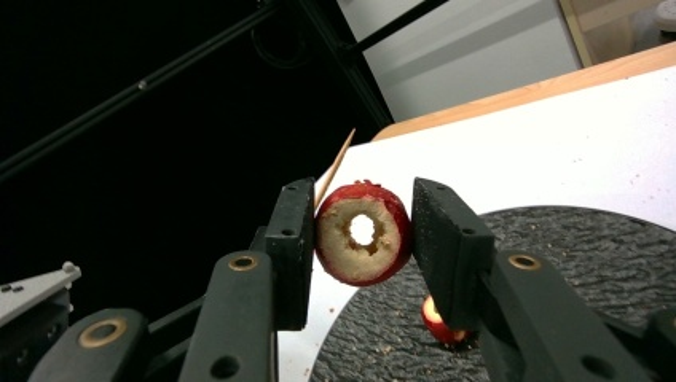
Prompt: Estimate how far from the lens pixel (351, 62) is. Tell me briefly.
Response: It's about 60.4 inches away.

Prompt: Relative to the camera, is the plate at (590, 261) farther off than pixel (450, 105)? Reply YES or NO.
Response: NO

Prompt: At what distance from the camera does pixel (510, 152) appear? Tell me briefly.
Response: Roughly 12.7 inches.

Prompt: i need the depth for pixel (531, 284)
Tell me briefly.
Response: Looks like 2.4 inches.

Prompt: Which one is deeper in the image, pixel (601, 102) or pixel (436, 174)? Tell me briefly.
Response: Pixel (436, 174) is the farther one.

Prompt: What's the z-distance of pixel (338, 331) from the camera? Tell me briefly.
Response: Roughly 9.2 inches from the viewpoint.

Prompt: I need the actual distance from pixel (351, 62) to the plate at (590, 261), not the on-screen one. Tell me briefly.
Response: Straight line: 58.6 inches.

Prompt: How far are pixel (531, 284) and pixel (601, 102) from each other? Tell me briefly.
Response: About 12.7 inches.

